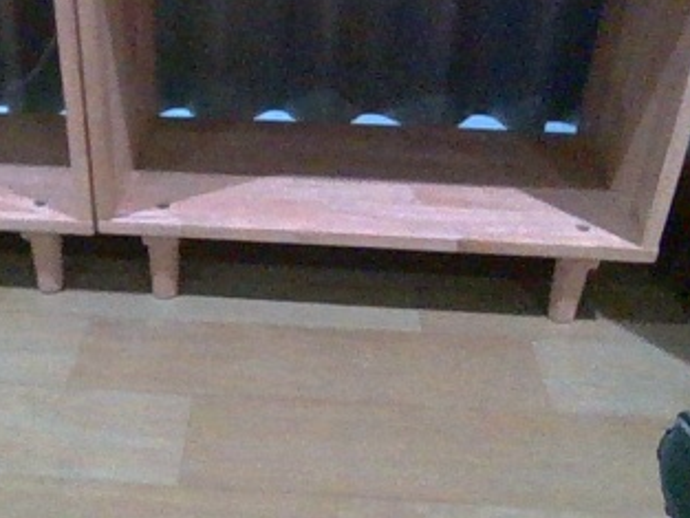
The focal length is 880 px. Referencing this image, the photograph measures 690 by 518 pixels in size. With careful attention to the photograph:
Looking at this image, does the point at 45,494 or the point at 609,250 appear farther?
the point at 609,250

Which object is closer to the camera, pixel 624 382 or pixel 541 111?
pixel 624 382

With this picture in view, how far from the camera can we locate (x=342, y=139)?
3.923 feet

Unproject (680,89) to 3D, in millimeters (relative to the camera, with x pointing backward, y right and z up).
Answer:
(-911, 326, 168)

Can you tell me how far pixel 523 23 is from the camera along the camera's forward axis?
1.192 m

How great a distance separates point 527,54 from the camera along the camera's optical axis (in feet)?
3.980

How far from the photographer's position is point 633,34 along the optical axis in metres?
1.027

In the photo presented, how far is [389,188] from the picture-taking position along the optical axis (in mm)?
1096

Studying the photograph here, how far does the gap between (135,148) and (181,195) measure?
0.334 ft

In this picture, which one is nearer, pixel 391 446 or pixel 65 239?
pixel 391 446

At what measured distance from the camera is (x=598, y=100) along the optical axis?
3.740ft

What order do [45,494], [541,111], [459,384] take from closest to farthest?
[45,494], [459,384], [541,111]

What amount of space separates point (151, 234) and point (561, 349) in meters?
0.480

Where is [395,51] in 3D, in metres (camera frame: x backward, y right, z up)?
(-1.221, 0.067, 0.285)

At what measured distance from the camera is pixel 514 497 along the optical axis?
83.5 centimetres

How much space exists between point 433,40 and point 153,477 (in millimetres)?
707

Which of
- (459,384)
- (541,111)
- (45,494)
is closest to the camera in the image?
(45,494)

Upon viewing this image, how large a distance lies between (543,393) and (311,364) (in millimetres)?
243

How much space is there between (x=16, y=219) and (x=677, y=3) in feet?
2.423

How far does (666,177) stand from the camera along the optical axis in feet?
3.172

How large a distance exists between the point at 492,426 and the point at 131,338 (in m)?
0.400

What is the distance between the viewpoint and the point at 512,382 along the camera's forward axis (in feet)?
3.168

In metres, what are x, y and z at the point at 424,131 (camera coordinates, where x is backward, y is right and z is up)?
(-1.230, 0.105, 0.176)
